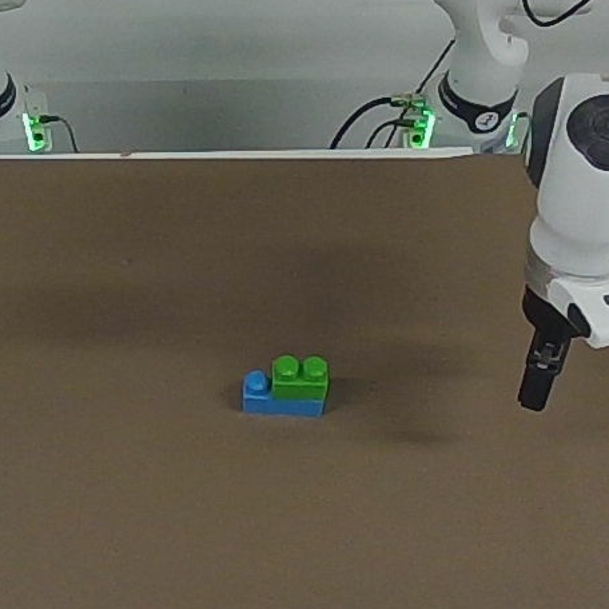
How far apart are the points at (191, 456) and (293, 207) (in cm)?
41.9
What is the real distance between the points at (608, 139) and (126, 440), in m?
0.608
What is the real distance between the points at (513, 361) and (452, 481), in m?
0.194
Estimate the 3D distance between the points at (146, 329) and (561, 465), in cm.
52.9
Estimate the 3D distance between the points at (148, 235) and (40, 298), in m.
0.176
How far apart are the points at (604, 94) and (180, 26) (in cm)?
129.6
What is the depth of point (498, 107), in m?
1.304
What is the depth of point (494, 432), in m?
0.985
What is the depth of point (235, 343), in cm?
104.9
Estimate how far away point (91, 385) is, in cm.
101.0
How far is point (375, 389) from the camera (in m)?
1.015
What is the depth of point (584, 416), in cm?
99.3
